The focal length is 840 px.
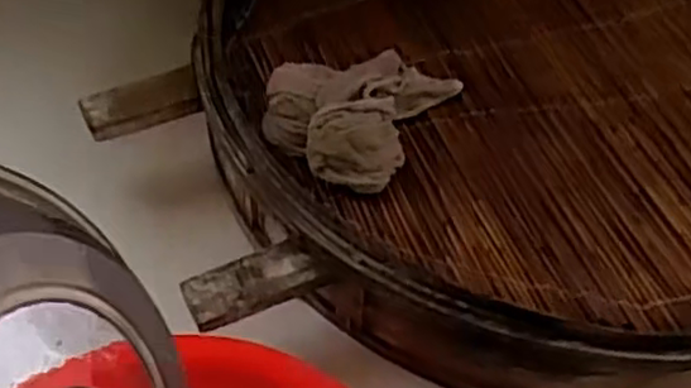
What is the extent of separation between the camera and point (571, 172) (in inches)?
31.29

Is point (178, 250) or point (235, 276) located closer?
point (235, 276)

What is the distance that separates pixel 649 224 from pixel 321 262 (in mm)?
302

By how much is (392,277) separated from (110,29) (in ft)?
1.69

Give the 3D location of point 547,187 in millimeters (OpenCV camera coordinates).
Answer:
(189, -6, 786)

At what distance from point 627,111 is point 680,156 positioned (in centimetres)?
6.6

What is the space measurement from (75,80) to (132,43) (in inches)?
3.13

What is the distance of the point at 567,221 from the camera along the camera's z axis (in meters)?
0.77

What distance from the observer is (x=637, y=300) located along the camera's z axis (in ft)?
2.38

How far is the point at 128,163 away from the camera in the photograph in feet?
2.96

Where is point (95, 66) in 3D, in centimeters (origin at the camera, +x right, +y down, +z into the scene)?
(-29.1, -14.9, 99.0)

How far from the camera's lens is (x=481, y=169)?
793 mm

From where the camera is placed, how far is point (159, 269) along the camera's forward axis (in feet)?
2.70

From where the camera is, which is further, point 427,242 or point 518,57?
point 518,57

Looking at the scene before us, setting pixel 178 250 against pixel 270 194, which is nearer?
pixel 270 194

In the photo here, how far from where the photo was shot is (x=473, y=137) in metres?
0.81

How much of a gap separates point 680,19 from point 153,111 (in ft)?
1.82

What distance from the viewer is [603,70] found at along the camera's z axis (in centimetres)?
85.6

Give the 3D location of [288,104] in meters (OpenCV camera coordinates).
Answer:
(-0.052, -0.082, 0.775)

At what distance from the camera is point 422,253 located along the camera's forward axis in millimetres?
744

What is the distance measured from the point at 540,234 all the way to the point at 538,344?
110 mm
